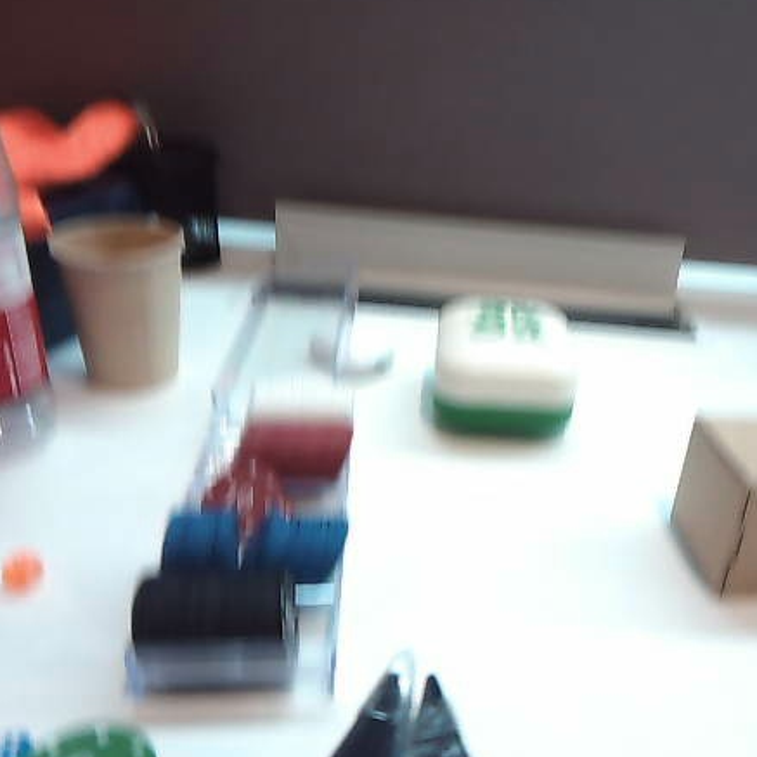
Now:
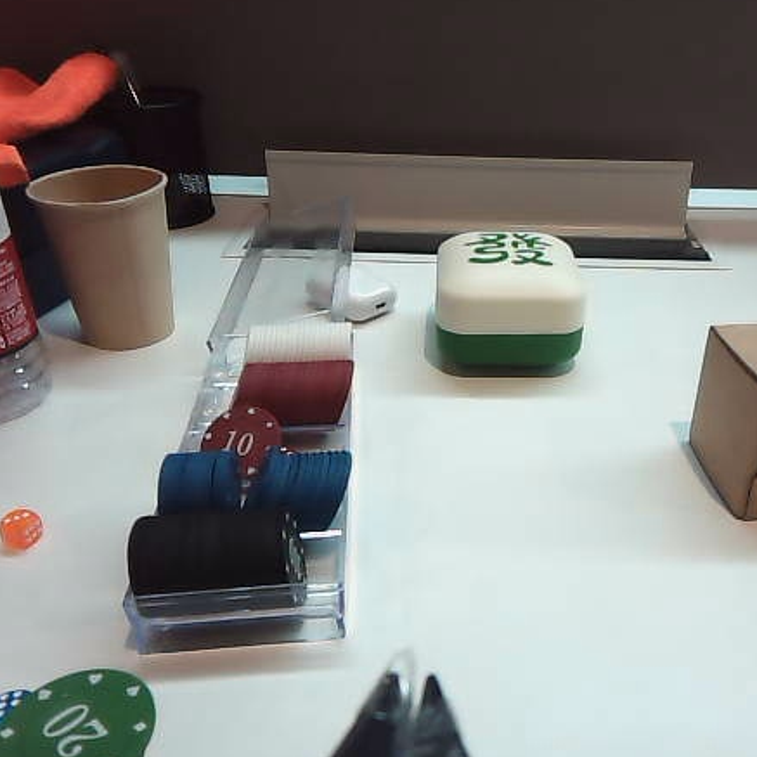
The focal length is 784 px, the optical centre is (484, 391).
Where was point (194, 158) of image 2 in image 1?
[206, 203]
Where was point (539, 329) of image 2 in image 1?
[532, 406]
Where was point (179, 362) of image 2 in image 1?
[182, 411]
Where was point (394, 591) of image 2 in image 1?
[383, 654]
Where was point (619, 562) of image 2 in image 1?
[600, 636]
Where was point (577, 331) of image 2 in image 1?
[568, 409]
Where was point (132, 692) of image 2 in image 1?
[136, 746]
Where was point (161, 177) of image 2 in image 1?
[180, 231]
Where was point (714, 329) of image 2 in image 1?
[699, 422]
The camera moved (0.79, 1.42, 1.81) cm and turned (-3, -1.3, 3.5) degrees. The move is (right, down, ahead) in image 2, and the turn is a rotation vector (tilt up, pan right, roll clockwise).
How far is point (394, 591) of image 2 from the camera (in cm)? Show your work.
Match in image 1: (383, 654)
Lens distortion: small
Without the rotation = (383, 654) rotated by (3, 1.3, -3.5) degrees = (417, 614)
Parallax in x = 417 - 394 = 23 px
Pixels from centre = 417 - 484 = -67 px
Depth = (focal length · move right - pixels from centre · move ahead) / parallax = (784 · 0.79 - (-67) · 1.81) / 23 = (619.36 - (-121.27)) / 23 = 740.63 / 23 = 32.2 cm
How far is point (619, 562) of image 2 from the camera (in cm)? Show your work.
Match in image 1: (600, 636)
Lens distortion: small
Without the rotation = (600, 636) rotated by (3, 1.3, -3.5) degrees = (630, 585)
Parallax in y = 585 - 562 = 23 px
Pixels from centre = 585 - 391 = 194 px
Depth = (focal length · move down - pixels from centre · move ahead) / parallax = (784 · 1.42 - 194 · 1.81) / 23 = (1113.28 - 351.14) / 23 = 762.14 / 23 = 33.1 cm
